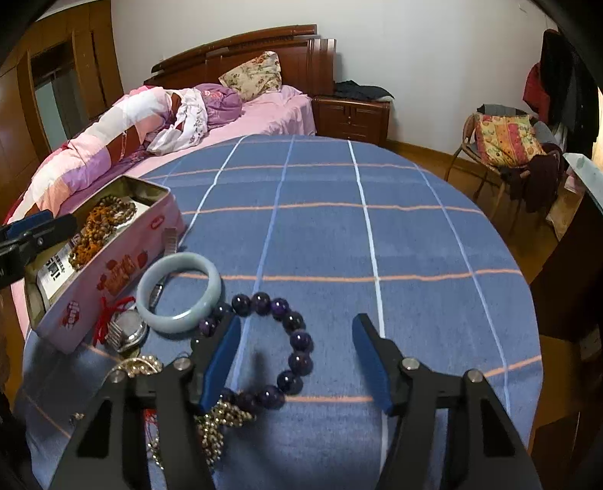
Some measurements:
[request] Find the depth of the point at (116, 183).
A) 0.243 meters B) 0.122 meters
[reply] A
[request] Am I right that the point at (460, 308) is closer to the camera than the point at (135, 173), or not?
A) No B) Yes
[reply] B
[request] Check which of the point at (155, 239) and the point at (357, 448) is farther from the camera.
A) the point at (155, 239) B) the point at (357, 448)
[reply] A
